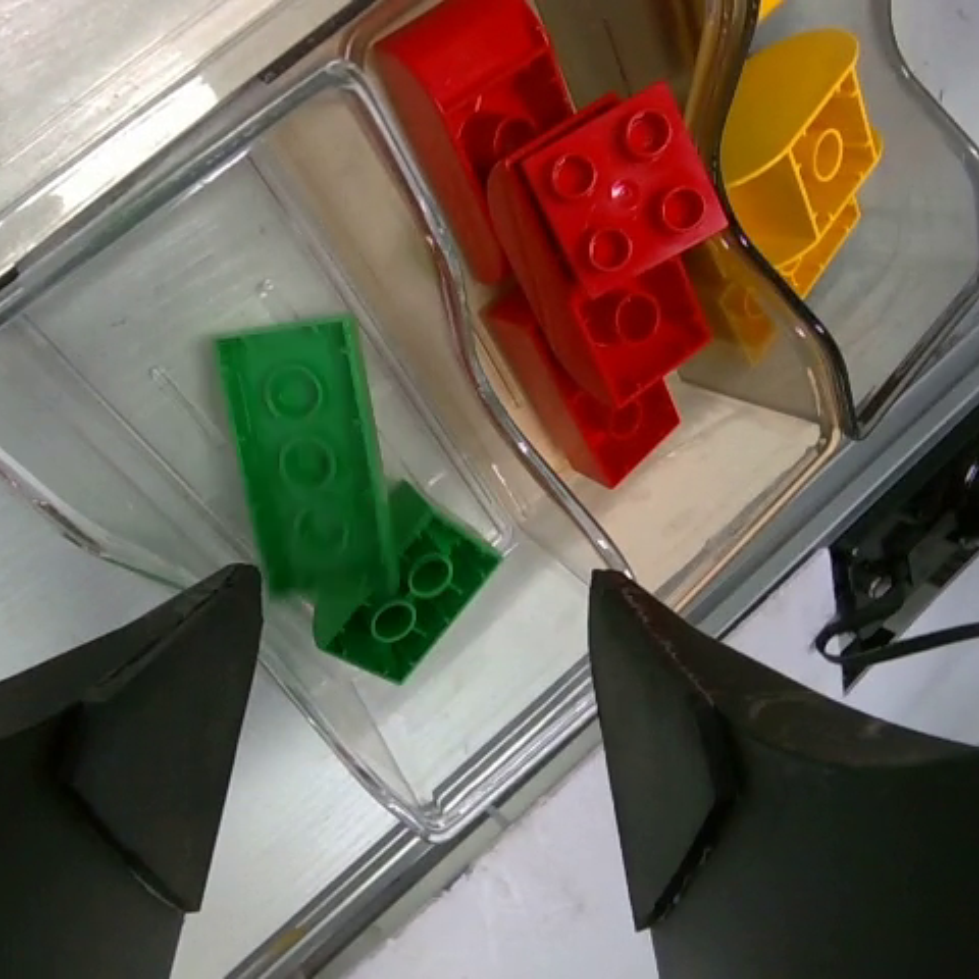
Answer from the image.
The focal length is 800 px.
Let me know the depth of the yellow bricks at pixel (802, 164). Report lengths in centimeters. Leave out the unit.

20.9

Please work out how wide the flat green plate at pixel (302, 459) is. Report lengths in centimeters. Leave out the unit.

3.1

Figure out the length of the flat green plate at pixel (302, 459). Report lengths in centimeters. Leave out the unit.

6.2

Who is nearer to the camera, the square green brick at pixel (413, 590) or the red bricks at pixel (598, 243)?

red bricks

